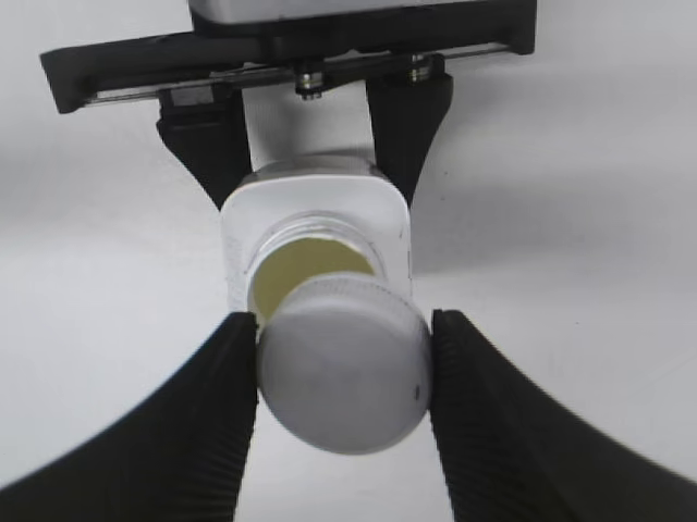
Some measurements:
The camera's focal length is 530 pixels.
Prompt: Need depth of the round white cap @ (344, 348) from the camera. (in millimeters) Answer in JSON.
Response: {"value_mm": 107}

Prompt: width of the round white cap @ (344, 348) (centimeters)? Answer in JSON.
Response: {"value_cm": 3.6}

